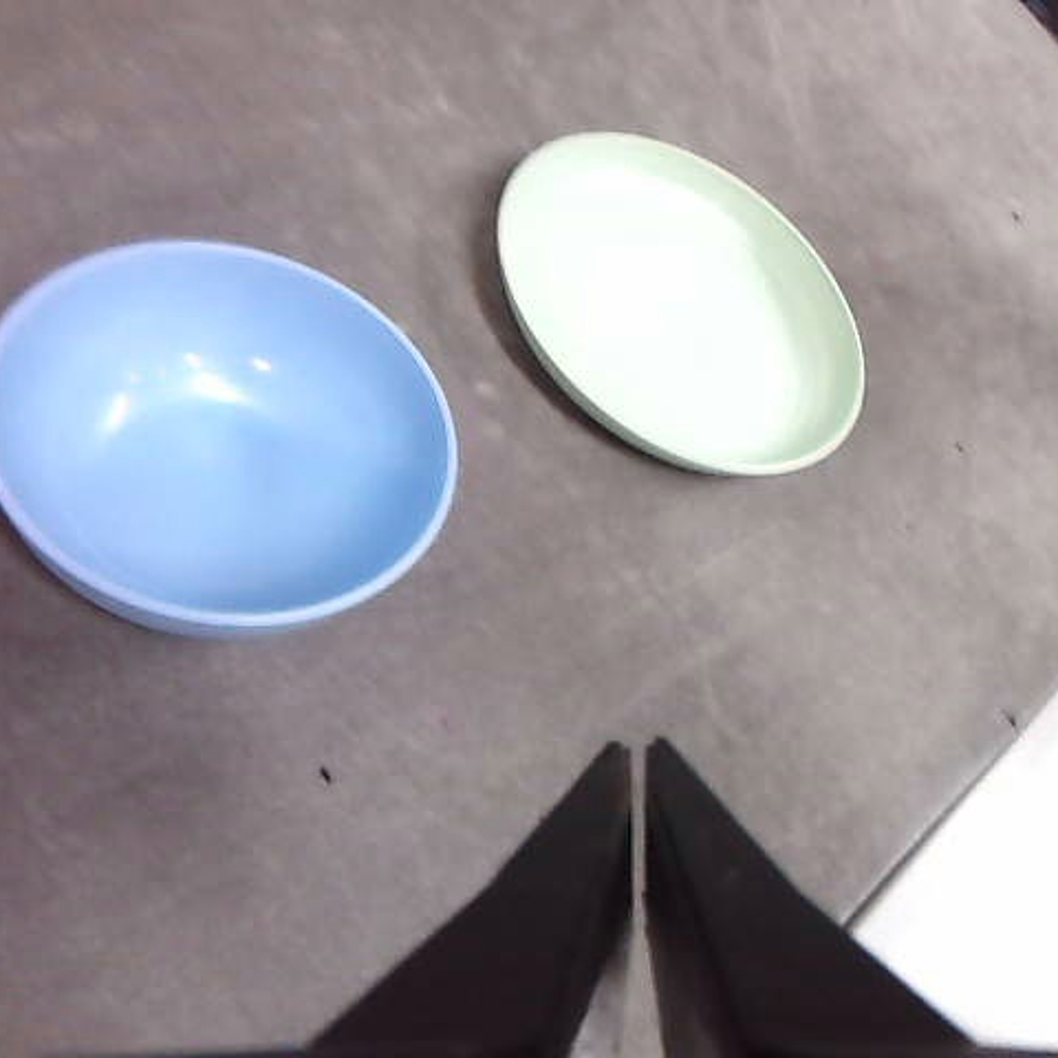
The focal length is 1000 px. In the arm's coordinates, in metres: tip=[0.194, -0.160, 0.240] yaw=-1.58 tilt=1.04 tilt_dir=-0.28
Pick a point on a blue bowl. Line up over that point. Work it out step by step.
Blue bowl: at (214, 439)
Going straight down, the gripper lands at: (331, 1048)
Gap right in the image ≈ -0.077 m
Gap up in the image ≈ 0.180 m
Image right, in the arm's axes = (cos(yaw), sin(yaw)) = (cos(-1.58), sin(-1.58)) = (-0.009, -1.000)
Image up, in the arm's axes = (-sin(yaw), cos(yaw)) = (1.000, -0.009)
Move = gap right × image right + gap up × image up = -0.077 × (-0.009, -1.000) + 0.180 × (1.000, -0.009) = (0.181, 0.075) m
New position = tip + move = (0.194, -0.160) + (0.181, 0.075) = (0.375, -0.085) m
Length of the move = √(0.181² + 0.075²) = 0.196 m
Lined up before moving (within 0.02 m)? 0.196 ≥ 0.02, so no
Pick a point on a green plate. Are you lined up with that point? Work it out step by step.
Green plate: at (671, 298)
Going straight down, the gripper lands at: (331, 1048)
Gap right in the image ≈ 0.105 m
Gap up in the image ≈ 0.343 m
Image right, in the arm's axes = (cos(yaw), sin(yaw)) = (cos(-1.58), sin(-1.58)) = (-0.009, -1.000)
Image up, in the arm's axes = (-sin(yaw), cos(yaw)) = (1.000, -0.009)
Move = gap right × image right + gap up × image up = 0.105 × (-0.009, -1.000) + 0.343 × (1.000, -0.009) = (0.342, -0.108) m
New position = tip + move = (0.194, -0.160) + (0.342, -0.108) = (0.536, -0.268) m
Length of the move = √(0.342² + (-0.108)²) = 0.359 m
Lined up (within 0.02 m)? 0.359 ≥ 0.02, so no
